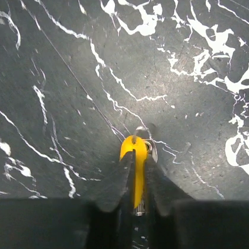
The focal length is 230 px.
Operator: Give the depth of the point at 76,186 relative to the camera. [millimetres] Reply in plain English.
Robot: Close to 165 mm.
Operator: Give the depth of the point at 229,84 relative to the camera. [millimetres] Reply in plain English.
Robot: Close to 159 mm.
Operator: Give the depth of the bench at 47,57 relative to the camera. [millimetres] Reply in plain English.
Robot: Close to 169 mm.
Operator: Give the depth of the point at 13,184 relative to the camera. [millimetres] Reply in plain English.
Robot: Close to 169 mm.
Operator: Give the depth of the point at 58,59 relative to the camera. [millimetres] Reply in plain English.
Robot: Close to 169 mm.
Operator: Give the depth of the key at 134,147 relative to the camera. [millimetres] Reply in plain English.
Robot: Close to 150 mm.
Operator: depth from camera for the point at 78,146
[millimetres] Reply in plain English.
Robot: It's roughly 166 mm from the lens.
